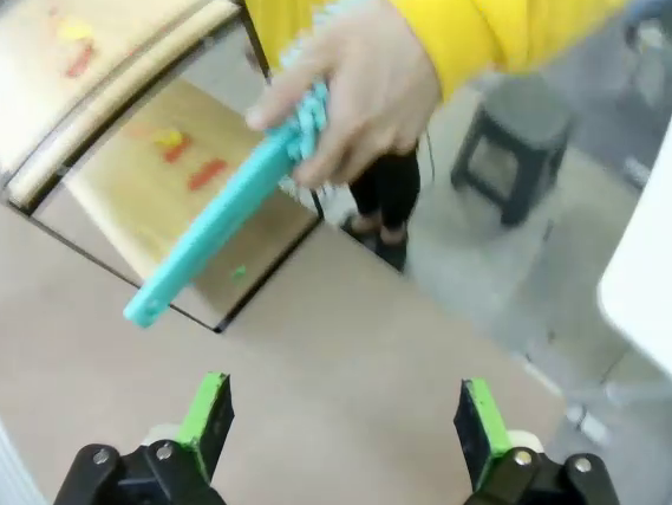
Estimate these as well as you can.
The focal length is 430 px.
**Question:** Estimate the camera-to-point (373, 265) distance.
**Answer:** about 52.7 cm

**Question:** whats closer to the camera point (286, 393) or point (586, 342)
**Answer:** point (286, 393)

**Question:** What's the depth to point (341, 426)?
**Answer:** about 46.4 cm

